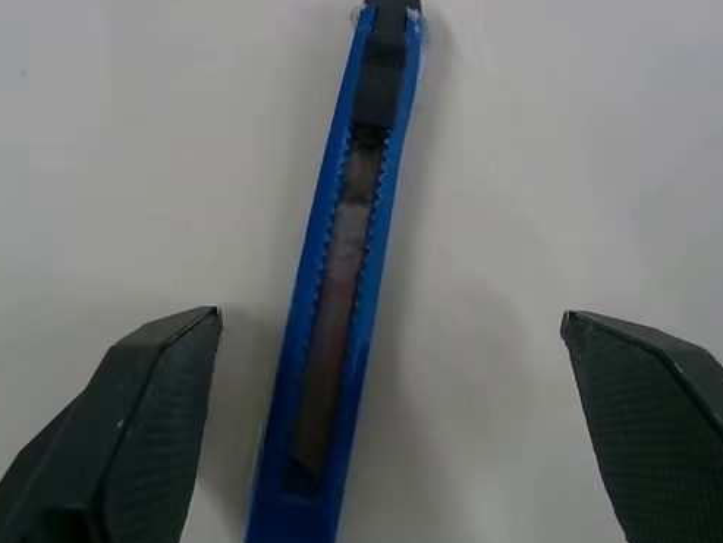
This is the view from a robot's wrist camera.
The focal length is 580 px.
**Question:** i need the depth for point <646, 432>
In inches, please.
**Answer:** 3.0in

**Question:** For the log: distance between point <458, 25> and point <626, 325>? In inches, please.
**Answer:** 3.2in

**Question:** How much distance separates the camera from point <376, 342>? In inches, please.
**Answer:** 4.7in

